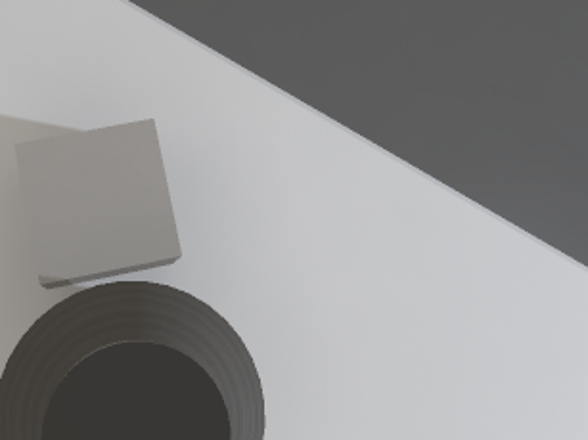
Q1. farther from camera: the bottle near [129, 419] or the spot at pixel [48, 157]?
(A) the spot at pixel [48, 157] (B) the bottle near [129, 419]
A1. A

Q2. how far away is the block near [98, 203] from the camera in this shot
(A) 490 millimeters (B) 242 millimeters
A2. B

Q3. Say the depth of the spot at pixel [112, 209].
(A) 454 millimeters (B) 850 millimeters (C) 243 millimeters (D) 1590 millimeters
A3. C

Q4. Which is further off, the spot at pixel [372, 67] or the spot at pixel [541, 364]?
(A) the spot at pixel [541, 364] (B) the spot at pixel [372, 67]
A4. B

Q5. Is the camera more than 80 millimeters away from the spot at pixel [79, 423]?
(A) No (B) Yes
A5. B

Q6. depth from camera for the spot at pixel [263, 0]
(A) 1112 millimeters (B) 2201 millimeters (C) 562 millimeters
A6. A

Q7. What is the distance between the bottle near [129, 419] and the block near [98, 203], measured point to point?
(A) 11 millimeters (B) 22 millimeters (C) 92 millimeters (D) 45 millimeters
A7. C

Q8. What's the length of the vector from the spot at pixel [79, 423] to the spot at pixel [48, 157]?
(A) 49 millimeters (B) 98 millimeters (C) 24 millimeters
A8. B

